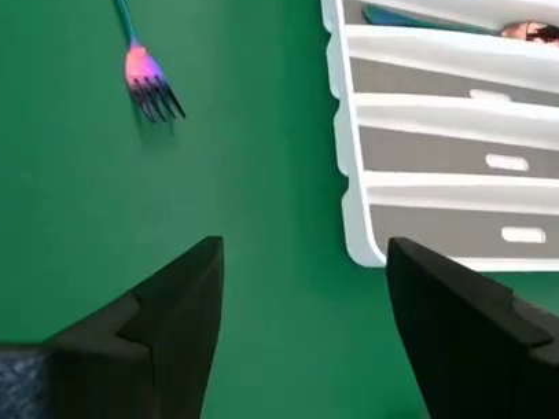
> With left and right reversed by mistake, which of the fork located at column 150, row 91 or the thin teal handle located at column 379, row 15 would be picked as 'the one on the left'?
The thin teal handle.
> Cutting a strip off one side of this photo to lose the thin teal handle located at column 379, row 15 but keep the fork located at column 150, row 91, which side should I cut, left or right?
Right.
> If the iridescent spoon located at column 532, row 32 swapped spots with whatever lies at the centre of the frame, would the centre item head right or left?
Right.
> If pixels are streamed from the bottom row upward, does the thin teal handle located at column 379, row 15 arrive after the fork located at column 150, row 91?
Yes.
